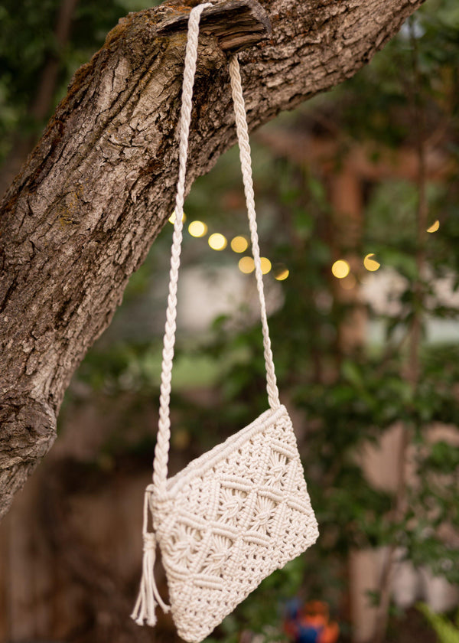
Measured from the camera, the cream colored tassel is 89.7cm away.
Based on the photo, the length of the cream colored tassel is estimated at 16.5cm.
